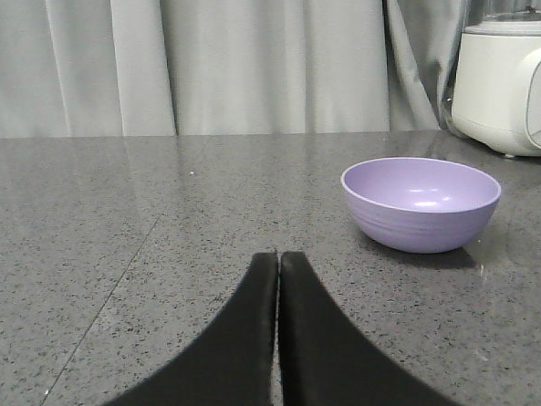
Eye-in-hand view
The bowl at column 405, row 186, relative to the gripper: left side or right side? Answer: Right.
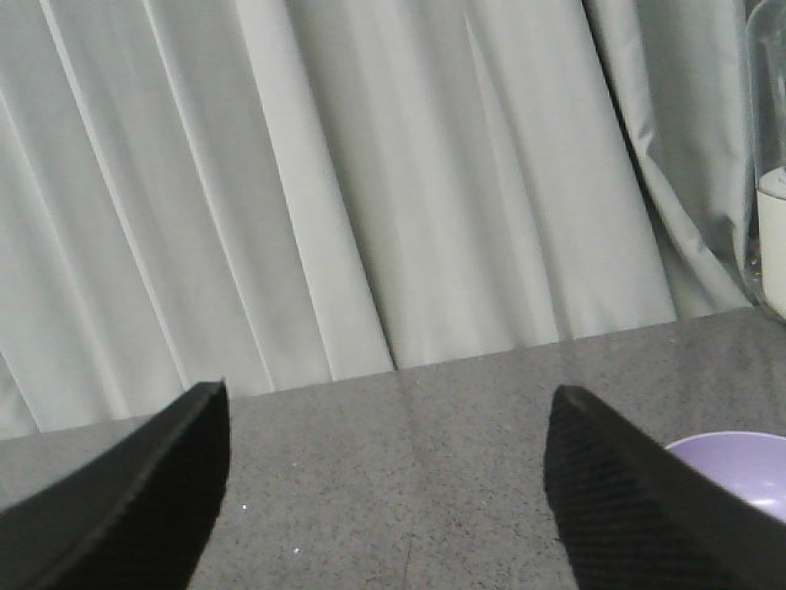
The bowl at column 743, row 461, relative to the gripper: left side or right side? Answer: Right.
